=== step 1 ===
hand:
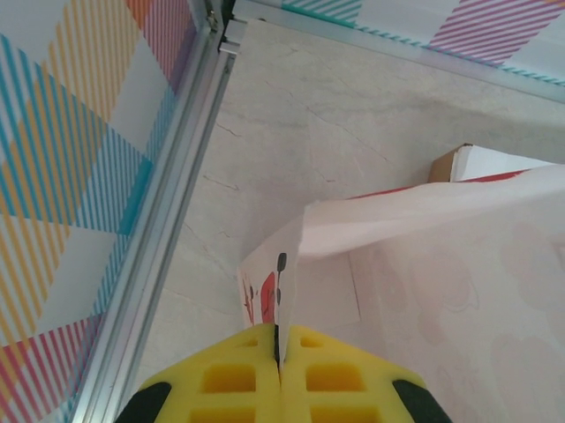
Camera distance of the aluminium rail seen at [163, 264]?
34.8cm
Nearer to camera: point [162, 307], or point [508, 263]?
point [508, 263]
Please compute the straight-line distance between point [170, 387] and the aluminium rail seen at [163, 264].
30.4cm
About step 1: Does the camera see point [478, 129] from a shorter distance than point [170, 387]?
no
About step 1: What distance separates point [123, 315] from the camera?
36.0cm
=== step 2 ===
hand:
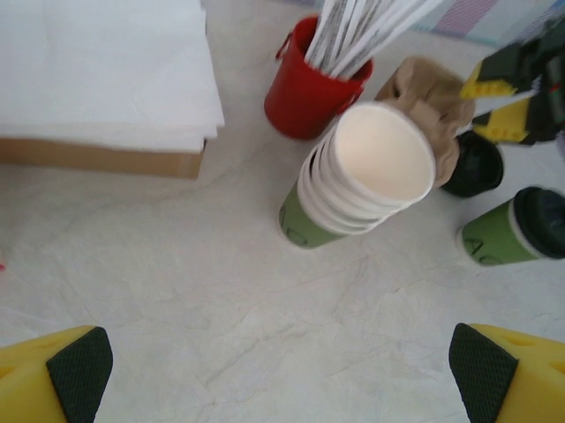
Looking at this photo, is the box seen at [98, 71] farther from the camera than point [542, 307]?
no
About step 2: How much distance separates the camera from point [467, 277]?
46.8cm
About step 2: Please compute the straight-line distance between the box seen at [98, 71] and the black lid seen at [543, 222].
48.7cm
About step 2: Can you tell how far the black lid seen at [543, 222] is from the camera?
37.2cm
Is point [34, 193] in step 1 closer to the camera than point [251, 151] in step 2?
yes
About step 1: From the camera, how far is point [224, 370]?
6.9cm
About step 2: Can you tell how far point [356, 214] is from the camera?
27.3cm
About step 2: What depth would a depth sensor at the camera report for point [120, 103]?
32.8cm
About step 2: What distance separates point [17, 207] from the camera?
32.4cm
